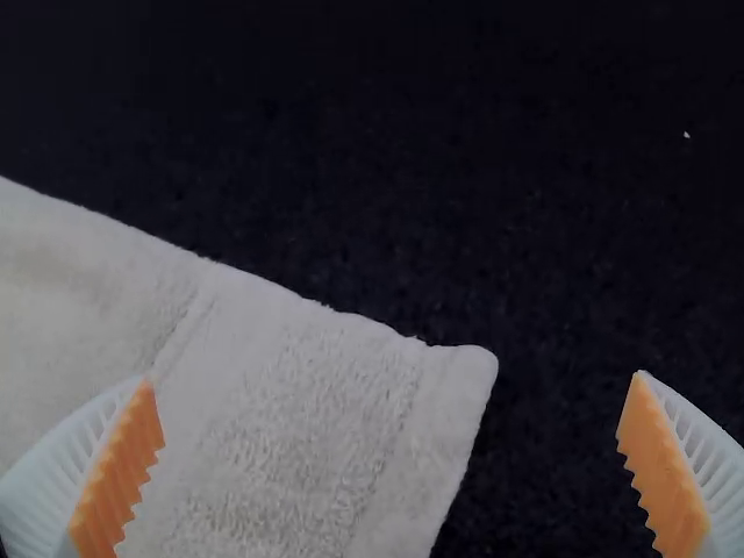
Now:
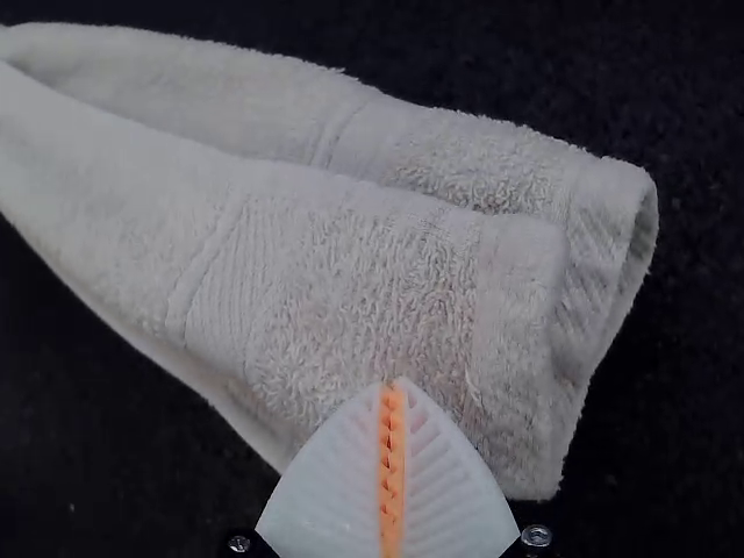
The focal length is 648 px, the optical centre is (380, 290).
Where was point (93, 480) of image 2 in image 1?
out of view
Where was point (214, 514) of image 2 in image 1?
out of view
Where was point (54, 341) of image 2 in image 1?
out of view
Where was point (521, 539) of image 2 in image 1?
on the gripper
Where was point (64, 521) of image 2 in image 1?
out of view
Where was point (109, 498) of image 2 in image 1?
out of view
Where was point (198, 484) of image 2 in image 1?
out of view
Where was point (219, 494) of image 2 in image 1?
out of view
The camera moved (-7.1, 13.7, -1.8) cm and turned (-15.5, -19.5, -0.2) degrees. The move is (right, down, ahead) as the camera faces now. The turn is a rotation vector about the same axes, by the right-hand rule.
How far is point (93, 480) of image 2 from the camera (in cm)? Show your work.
Same point in image 1: out of view, so can't triangulate
Estimated depth ≈ 20.8 cm
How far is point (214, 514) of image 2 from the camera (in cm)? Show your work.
Same point in image 1: out of view, so can't triangulate
Estimated depth ≈ 18.4 cm
